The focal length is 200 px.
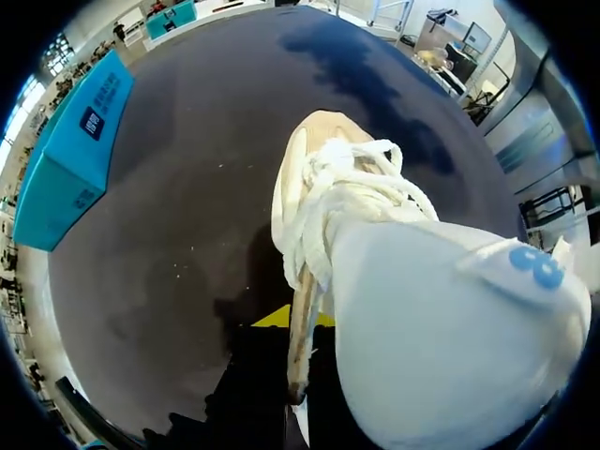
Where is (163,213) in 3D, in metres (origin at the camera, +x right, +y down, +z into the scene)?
(-0.146, -0.018, 0.180)

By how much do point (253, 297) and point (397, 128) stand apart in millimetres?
257

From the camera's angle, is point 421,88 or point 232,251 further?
point 421,88

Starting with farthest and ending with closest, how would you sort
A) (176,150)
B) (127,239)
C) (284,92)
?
(284,92) > (176,150) > (127,239)

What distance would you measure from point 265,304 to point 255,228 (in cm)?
6.9

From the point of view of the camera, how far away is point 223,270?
16.9cm

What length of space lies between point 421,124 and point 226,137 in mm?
263

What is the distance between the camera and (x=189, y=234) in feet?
0.576

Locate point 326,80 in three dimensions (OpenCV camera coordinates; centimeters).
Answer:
(4.2, -22.0, 22.8)

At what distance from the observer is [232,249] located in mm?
173

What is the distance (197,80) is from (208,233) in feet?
0.925

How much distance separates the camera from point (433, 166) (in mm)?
197

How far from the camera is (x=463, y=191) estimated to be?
190 millimetres

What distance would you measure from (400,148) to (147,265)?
12.53 inches

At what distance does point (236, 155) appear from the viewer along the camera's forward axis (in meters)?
0.195

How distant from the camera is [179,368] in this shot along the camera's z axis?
0.467 feet

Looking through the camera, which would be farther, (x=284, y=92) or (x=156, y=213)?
(x=284, y=92)

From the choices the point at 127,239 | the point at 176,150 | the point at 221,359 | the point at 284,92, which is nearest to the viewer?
the point at 221,359

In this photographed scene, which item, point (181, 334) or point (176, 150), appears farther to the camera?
point (176, 150)

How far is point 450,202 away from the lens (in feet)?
0.610

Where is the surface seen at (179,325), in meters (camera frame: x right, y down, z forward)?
(-0.117, 0.095, 0.155)

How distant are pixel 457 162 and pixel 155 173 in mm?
404

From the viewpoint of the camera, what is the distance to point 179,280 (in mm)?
165
